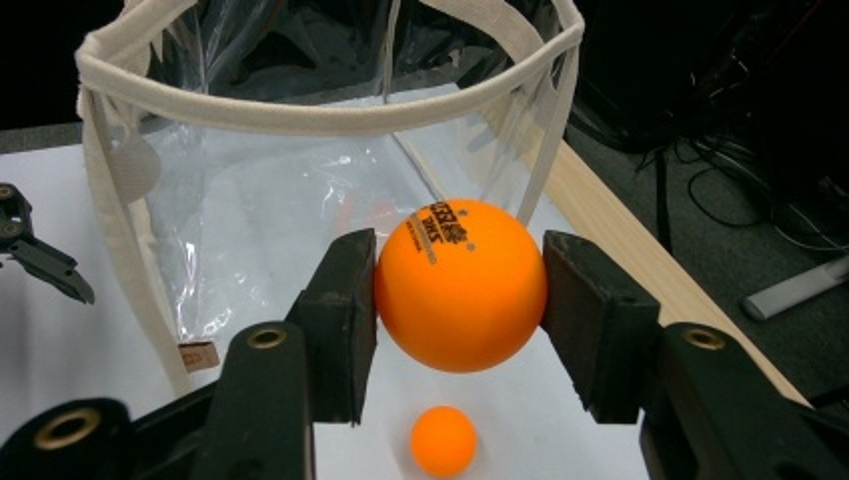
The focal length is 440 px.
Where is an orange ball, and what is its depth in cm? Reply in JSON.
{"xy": [443, 437], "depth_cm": 25.0}
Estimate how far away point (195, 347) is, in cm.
24.0
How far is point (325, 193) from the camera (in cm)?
39.4
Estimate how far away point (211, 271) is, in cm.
33.1
